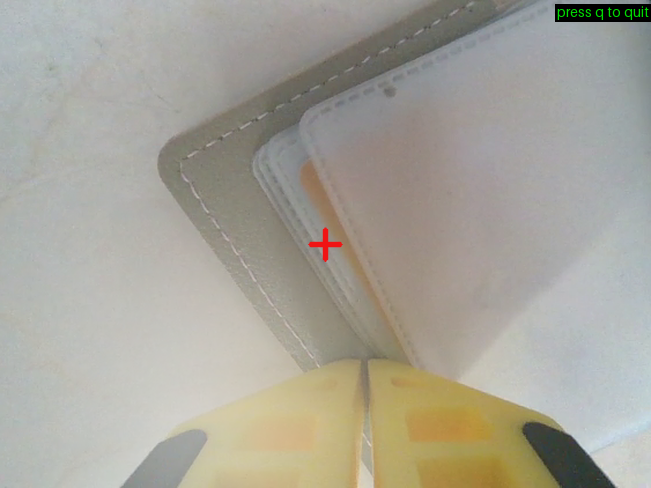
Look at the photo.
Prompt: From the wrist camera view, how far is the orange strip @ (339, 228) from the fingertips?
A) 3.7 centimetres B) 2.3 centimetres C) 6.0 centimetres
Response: A)

